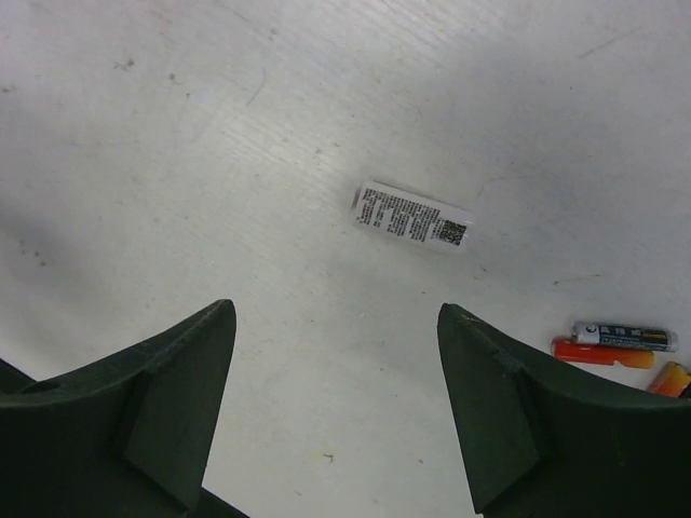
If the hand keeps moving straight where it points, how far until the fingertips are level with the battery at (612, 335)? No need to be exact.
Roughly 2 cm.
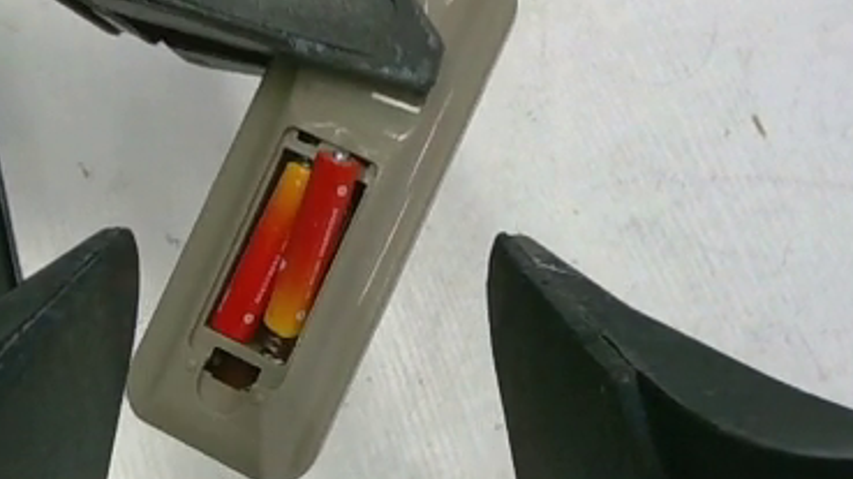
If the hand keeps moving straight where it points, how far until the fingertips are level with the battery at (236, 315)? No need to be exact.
Roughly 2 cm.
